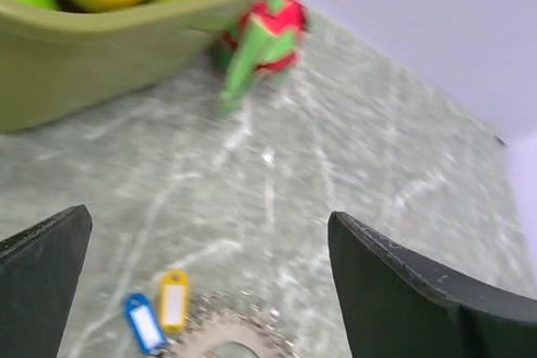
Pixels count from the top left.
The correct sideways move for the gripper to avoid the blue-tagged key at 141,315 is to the right.
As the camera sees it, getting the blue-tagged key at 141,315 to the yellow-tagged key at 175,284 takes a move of 23 millimetres to the right, 18 millimetres up and 23 millimetres forward.
